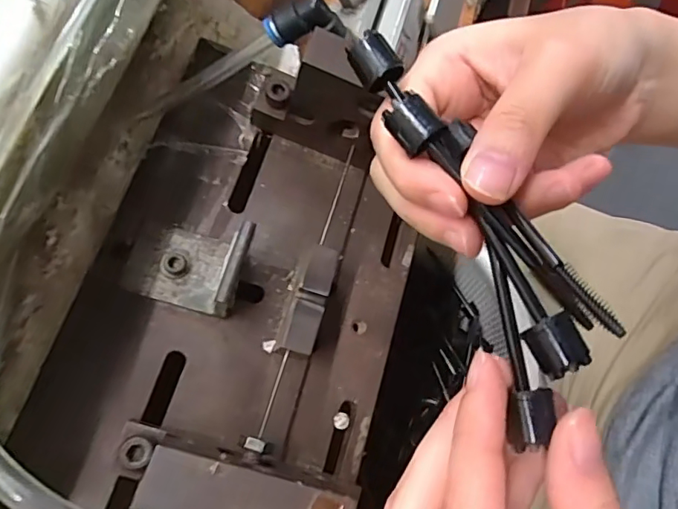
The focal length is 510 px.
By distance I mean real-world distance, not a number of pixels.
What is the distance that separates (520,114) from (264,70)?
0.178 metres

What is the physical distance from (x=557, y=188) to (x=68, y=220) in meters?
0.225

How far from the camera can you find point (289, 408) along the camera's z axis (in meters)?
0.251

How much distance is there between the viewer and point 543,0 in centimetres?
122.6

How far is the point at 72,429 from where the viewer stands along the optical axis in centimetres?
23.4

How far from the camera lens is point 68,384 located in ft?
0.789

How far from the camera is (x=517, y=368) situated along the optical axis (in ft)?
0.476

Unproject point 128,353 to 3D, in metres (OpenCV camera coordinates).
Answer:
(-0.094, 0.045, 0.244)

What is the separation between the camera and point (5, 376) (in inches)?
9.57

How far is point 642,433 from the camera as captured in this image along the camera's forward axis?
32.6cm

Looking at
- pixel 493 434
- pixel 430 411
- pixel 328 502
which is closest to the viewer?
pixel 493 434

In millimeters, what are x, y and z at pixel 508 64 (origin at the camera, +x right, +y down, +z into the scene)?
(60, -66, 175)

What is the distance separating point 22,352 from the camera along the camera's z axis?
0.807 feet

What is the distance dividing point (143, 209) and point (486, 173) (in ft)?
0.578

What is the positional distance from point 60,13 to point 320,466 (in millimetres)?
210

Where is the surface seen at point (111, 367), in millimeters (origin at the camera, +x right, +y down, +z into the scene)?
(-101, 51, 242)

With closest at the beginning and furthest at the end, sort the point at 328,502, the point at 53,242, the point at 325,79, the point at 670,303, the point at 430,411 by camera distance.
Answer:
1. the point at 328,502
2. the point at 325,79
3. the point at 53,242
4. the point at 670,303
5. the point at 430,411

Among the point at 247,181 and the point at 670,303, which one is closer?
the point at 247,181

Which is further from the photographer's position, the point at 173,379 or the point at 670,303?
the point at 670,303

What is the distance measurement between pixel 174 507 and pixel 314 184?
0.551 feet

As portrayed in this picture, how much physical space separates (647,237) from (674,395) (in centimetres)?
16.0

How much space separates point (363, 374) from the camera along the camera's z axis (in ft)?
0.856

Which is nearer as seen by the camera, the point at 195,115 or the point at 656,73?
the point at 656,73
